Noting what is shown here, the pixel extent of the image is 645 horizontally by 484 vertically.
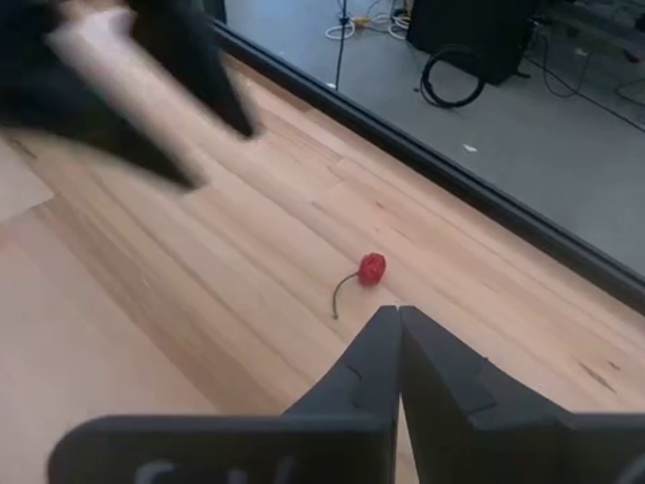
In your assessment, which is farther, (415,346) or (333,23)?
(333,23)

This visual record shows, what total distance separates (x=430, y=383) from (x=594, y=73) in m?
3.069

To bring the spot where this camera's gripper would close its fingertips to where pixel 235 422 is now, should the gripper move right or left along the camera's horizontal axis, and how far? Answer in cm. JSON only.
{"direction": "left", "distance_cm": 2.7}

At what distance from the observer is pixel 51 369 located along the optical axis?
0.278 metres

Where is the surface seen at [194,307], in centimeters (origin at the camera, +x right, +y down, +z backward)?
(-8.8, 4.6, -31.2)

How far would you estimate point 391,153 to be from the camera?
1.442 feet

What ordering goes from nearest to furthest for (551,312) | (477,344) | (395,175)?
1. (477,344)
2. (551,312)
3. (395,175)

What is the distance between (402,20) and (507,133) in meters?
1.058

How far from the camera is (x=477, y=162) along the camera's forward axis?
1.824 meters

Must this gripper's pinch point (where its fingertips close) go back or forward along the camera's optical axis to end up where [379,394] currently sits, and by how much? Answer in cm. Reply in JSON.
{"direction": "back", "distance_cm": 4.6}

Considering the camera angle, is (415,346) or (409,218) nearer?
(415,346)

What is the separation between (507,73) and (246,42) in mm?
2138

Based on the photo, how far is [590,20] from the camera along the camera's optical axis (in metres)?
2.417

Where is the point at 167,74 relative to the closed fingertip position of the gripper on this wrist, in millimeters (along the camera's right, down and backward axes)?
(-87, -91, -87)

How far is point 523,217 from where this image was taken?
379mm

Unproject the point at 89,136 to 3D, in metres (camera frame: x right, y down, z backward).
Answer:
(-0.078, -0.036, -0.154)

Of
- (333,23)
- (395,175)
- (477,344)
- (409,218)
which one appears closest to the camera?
(477,344)

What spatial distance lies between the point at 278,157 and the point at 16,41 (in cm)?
29.1

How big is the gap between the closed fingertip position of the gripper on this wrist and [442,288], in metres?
0.244

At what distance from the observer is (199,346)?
294 mm

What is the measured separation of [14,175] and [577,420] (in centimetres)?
44.4

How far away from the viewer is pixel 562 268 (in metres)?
0.363

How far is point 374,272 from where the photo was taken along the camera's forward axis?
0.325 m

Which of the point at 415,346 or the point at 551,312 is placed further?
the point at 551,312

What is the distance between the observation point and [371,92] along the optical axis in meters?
2.085

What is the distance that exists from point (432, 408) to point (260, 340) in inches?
9.32

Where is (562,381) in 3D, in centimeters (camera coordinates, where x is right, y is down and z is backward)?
(17.2, 10.0, -29.5)
